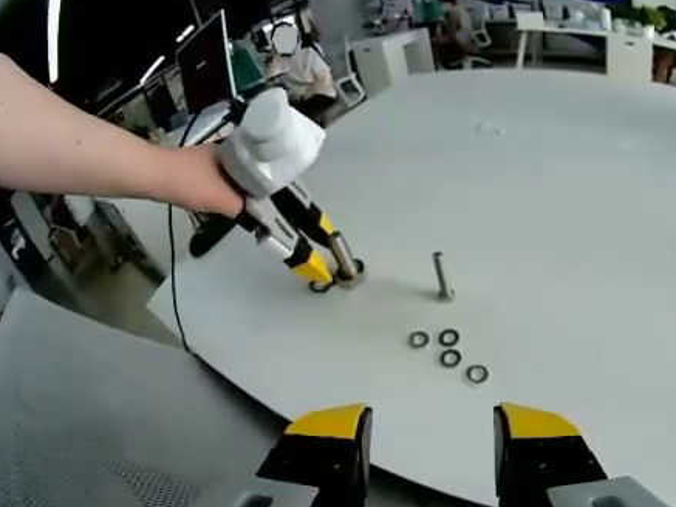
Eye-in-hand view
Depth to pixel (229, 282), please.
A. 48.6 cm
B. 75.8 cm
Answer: A. 48.6 cm
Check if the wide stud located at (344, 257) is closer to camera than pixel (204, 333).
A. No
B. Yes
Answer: B. Yes
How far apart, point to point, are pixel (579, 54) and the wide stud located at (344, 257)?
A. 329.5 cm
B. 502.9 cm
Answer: B. 502.9 cm
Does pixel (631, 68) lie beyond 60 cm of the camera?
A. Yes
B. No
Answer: A. Yes
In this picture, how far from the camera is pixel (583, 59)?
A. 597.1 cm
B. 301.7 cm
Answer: B. 301.7 cm
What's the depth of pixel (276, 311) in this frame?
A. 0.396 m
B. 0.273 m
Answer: A. 0.396 m
